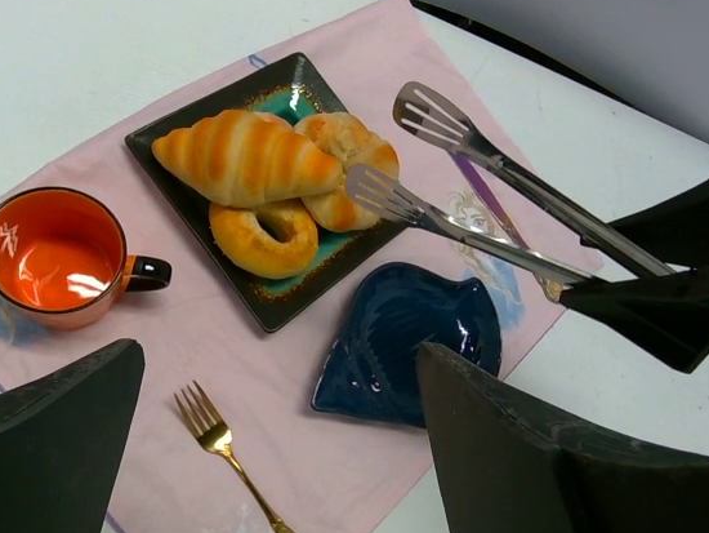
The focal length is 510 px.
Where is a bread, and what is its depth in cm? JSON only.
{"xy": [244, 160], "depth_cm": 38.2}
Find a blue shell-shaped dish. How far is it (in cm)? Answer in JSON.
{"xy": [406, 306], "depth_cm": 47.9}
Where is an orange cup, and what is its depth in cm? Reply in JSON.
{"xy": [54, 257], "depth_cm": 39.7}
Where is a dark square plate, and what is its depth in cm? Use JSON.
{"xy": [289, 89], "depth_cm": 48.7}
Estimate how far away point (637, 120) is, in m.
0.696
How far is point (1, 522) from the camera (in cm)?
8.2
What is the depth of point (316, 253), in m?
0.468
